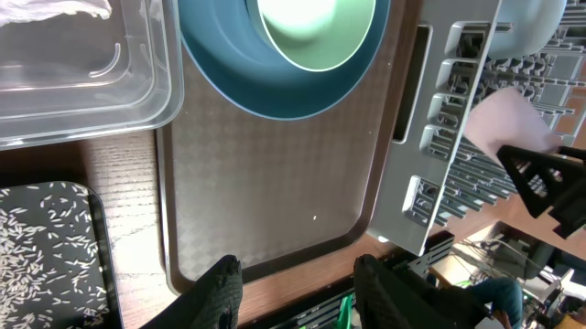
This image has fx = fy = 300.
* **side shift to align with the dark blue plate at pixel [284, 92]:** 0.01 metres to the left
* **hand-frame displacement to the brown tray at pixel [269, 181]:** 0.03 metres to the left, 0.09 metres down and 0.23 metres forward
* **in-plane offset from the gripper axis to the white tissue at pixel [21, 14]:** 0.16 metres to the left and 0.08 metres up
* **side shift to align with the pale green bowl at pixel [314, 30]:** 0.02 metres to the right
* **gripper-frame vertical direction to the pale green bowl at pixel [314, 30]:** up
